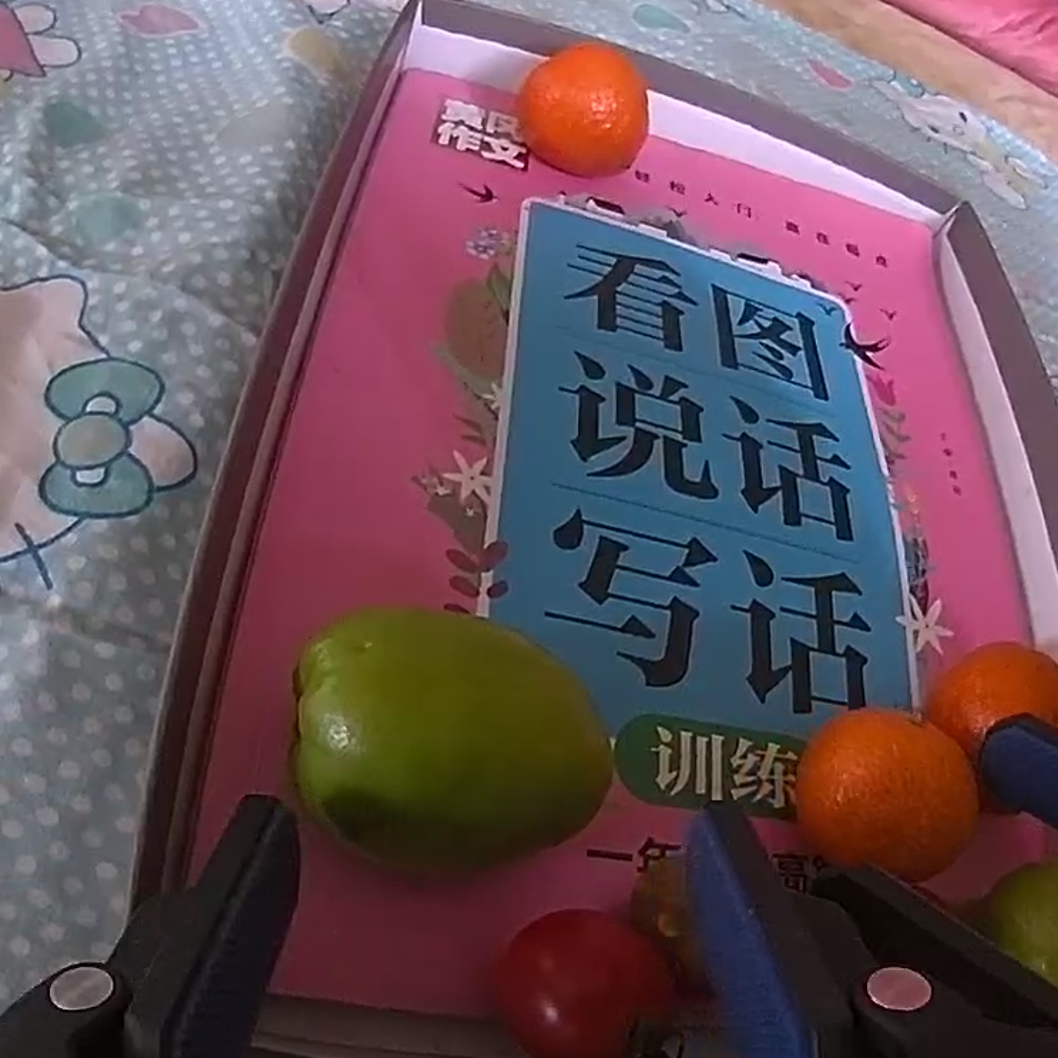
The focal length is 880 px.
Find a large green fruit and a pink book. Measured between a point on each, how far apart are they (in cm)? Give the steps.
Large green fruit: at (449, 742), depth ≈ 12.7 cm
Pink book: at (378, 472), depth ≈ 18.7 cm
Gap across the image ≈ 5.1 cm
Depth gap = 18.7 − 12.7 = 6.0 cm
Total distance = √(gap across the image² + depth gap²) = √(5.1² + 6.0²) = 7.9 cm
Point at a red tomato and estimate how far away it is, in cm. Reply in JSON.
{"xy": [584, 984], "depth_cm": 12.7}
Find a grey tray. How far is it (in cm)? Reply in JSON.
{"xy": [1040, 393], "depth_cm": 24.4}
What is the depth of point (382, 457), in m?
0.189
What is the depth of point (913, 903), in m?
0.114
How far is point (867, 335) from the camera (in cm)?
26.6
